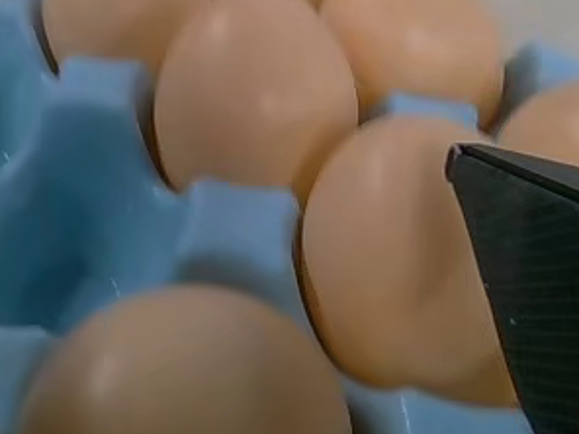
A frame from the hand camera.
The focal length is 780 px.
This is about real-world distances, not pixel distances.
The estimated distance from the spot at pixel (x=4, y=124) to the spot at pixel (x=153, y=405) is 0.098 m.
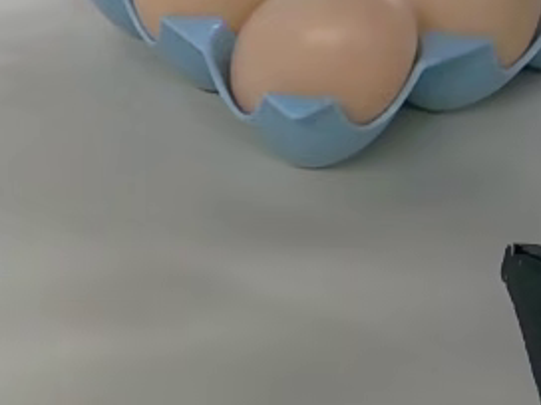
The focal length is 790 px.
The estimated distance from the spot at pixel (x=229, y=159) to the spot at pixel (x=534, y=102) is 0.103 m.
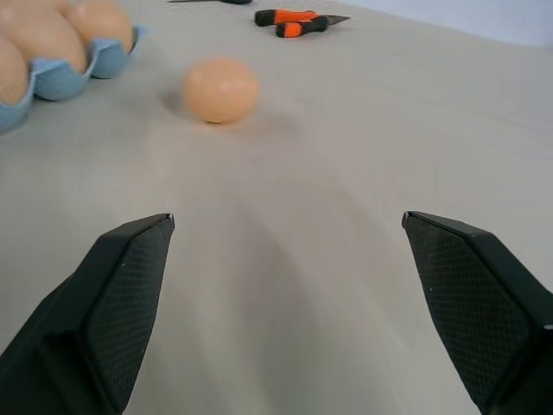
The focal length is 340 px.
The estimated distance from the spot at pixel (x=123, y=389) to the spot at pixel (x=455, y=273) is 0.075 m.
